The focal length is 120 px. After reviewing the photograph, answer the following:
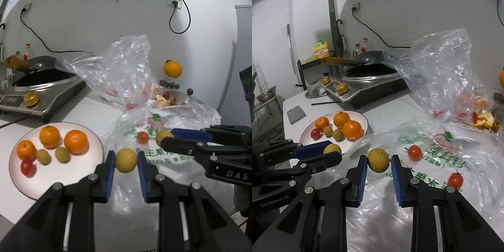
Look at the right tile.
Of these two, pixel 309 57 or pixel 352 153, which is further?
pixel 309 57

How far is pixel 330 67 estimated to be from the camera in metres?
1.13

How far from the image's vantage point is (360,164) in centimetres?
10.2

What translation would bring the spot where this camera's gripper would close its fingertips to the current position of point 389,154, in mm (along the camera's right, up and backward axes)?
(21, -19, -105)

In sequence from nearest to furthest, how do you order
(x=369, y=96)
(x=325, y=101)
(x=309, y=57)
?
(x=369, y=96) < (x=325, y=101) < (x=309, y=57)

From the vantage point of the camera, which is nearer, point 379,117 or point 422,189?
point 422,189

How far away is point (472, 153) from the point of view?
0.16 metres

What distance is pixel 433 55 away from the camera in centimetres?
24.9

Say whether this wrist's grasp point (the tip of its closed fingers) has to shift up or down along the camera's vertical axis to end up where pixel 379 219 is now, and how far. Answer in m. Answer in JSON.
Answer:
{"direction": "down", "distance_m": 0.099}

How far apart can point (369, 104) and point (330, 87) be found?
180 mm

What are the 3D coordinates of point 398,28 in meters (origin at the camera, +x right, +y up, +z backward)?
(0.119, 0.580, -0.528)

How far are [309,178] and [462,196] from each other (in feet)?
0.43

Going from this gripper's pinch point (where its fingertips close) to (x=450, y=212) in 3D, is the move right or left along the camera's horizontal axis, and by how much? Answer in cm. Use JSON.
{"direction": "right", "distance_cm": 3.9}

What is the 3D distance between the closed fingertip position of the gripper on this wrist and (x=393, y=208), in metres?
0.09

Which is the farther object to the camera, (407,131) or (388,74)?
(388,74)

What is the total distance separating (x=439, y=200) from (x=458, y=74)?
31.9 cm

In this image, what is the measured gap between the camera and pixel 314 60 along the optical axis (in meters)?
0.83

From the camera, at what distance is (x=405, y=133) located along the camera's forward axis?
25.2 centimetres

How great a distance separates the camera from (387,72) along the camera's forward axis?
1.400 ft

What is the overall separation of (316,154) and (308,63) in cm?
101.5

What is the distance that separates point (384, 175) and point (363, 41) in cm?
83.2

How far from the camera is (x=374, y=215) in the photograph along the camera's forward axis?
14.1 cm

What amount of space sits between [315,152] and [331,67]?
4.144 feet

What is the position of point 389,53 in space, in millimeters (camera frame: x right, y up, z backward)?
(48, 309, -438)

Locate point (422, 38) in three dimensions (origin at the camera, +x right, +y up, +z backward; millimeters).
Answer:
(107, 213, -217)

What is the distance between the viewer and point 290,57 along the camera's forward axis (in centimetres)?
99.5

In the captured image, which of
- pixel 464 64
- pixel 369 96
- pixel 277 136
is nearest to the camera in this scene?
pixel 464 64
